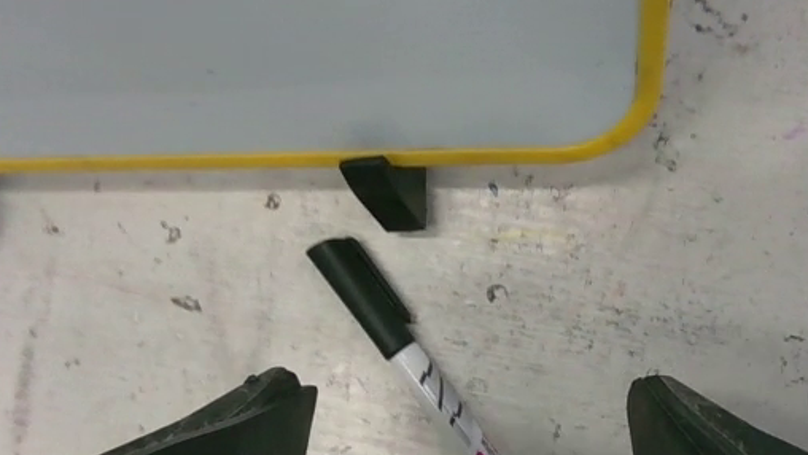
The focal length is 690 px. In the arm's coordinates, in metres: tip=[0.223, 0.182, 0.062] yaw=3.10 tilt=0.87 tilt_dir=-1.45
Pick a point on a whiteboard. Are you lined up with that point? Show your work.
Whiteboard: at (37, 42)
Going straight down, the gripper lands at: (506, 353)
Gap right in the picture: about -0.106 m
Gap up in the picture: about 0.080 m
Picture right, in the arm's axes = (cos(yaw), sin(yaw)) = (cos(3.10), sin(3.10)) = (-0.999, 0.042)
Picture up, in the arm's axes = (-sin(yaw), cos(yaw)) = (-0.042, -0.999)
Move = gap right * picture right + gap up * picture up = -0.106 * (-0.999, 0.042) + 0.080 * (-0.042, -0.999) = (0.103, -0.084) m
Target = tip + move = (0.223, 0.182) + (0.103, -0.084) = (0.326, 0.098) m
Length of the move = sqrt(0.103^2 + (-0.084)^2) = 0.133 m
Lined up (within 0.02 m)? 0.133 >= 0.02, so no
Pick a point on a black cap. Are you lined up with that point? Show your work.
Black cap: at (337, 256)
Going straight down, the gripper lands at: (506, 353)
Gap right in the picture: about -0.050 m
Gap up in the picture: about 0.029 m
Picture right, in the arm's axes = (cos(yaw), sin(yaw)) = (cos(3.10), sin(3.10)) = (-0.999, 0.042)
Picture up, in the arm's axes = (-sin(yaw), cos(yaw)) = (-0.042, -0.999)
Move = gap right * picture right + gap up * picture up = -0.050 * (-0.999, 0.042) + 0.029 * (-0.042, -0.999) = (0.049, -0.031) m
Target = tip + move = (0.223, 0.182) + (0.049, -0.031) = (0.272, 0.151) m
Length of the move = sqrt(0.049^2 + (-0.031)^2) = 0.058 m
Lined up (within 0.02 m)? 0.058 >= 0.02, so no
